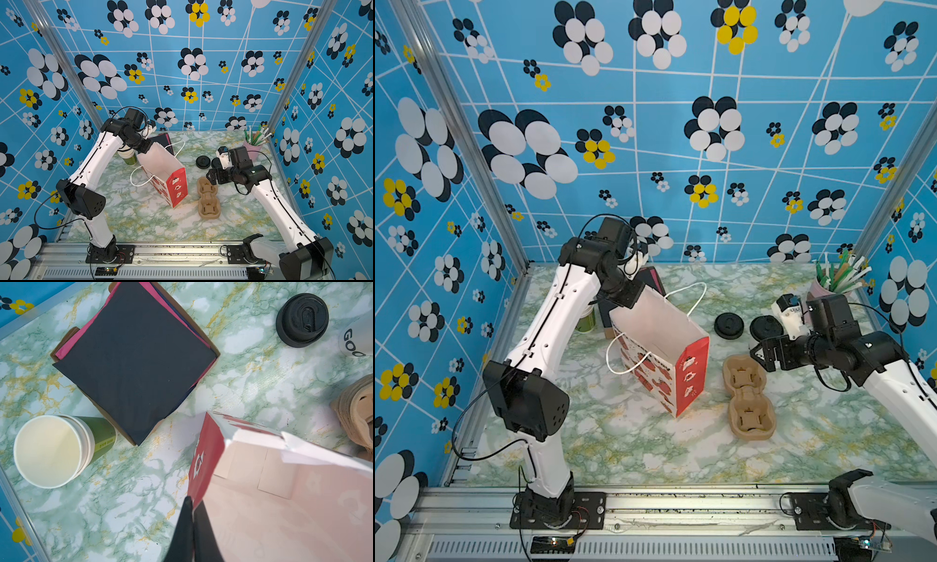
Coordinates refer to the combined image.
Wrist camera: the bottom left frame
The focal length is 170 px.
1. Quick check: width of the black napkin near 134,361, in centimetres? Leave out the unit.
19.7
